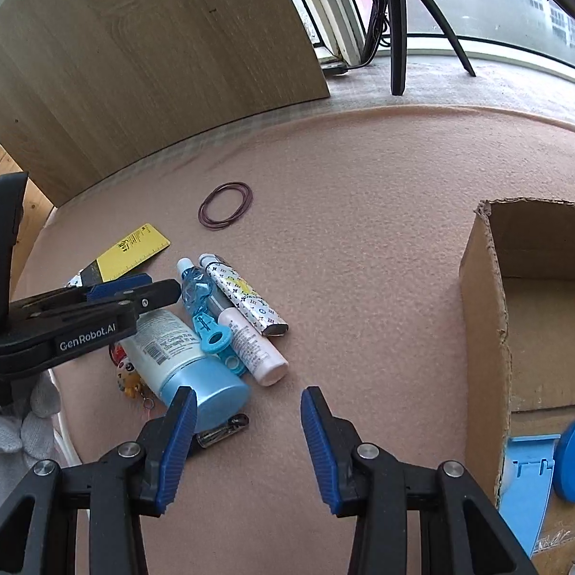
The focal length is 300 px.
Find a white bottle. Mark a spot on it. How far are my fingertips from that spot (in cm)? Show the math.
Where the fingertips would meet: pixel (249, 399), depth: about 12.9 cm
White bottle: pixel (263, 360), depth: about 15.9 cm
Ahead = object depth - fingertip depth = 15.9 - 12.9 = 3.0 cm
Right of the fingertips: about 0.8 cm
Down from the fingertips: about -1.3 cm
Straight-line distance = sqrt(ahead^2 + right^2 + down^2) = sqrt(3.0^2 + 0.8^2 + (-1.3)^2) = 3.4 cm
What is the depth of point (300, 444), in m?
0.153
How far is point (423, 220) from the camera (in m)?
0.166
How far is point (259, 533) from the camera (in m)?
0.140
